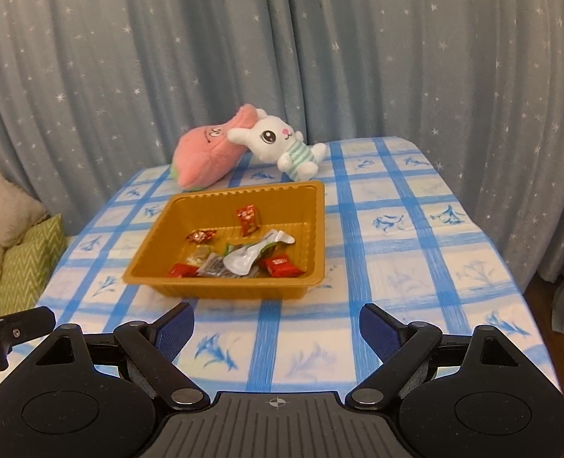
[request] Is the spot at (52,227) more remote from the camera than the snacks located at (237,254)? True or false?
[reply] True.
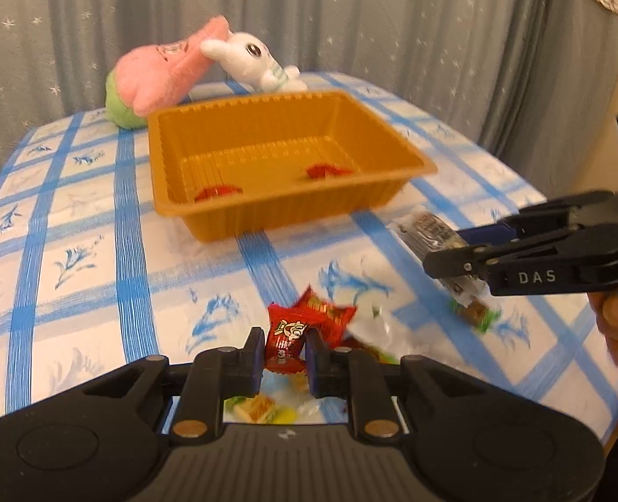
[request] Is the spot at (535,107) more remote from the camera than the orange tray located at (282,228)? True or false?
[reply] True.
